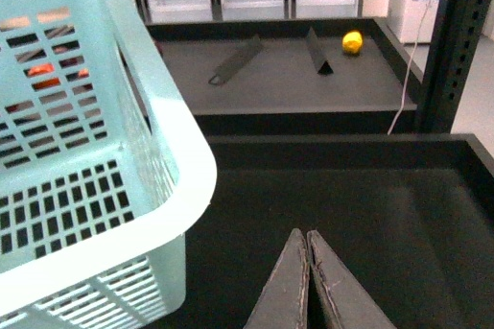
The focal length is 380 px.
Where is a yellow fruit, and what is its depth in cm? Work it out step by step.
Location: (351, 41)
Edge pixels: (352, 30), (352, 56)
Apparent size = 56 - 30 = 26 px
Actual size ~ 9.0 cm
Distance from the camera = focal length * actual size / apparent size = 380 * 9.0 / 26 = 131.5 cm
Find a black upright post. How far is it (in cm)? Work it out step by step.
Location: (455, 30)
Edge pixels: (437, 18), (480, 32)
Apparent size = sqrt((480 - 437)**2 + (32 - 18)**2) = 45 px
Actual size ~ 7.6 cm
Distance from the camera = focal length * actual size / apparent size = 380 * 7.6 / 45 = 64.2 cm
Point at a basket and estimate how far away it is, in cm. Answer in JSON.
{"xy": [110, 165], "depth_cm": 39.6}
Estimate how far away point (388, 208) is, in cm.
67.2
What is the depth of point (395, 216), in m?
0.657
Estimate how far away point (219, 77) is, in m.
1.148
